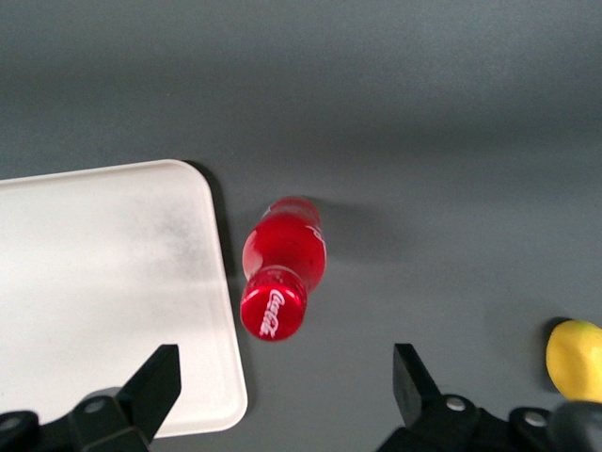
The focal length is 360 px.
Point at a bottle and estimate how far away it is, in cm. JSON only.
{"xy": [285, 247], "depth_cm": 18.9}
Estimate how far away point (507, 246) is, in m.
0.333
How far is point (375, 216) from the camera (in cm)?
32.3
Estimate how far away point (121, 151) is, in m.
0.306
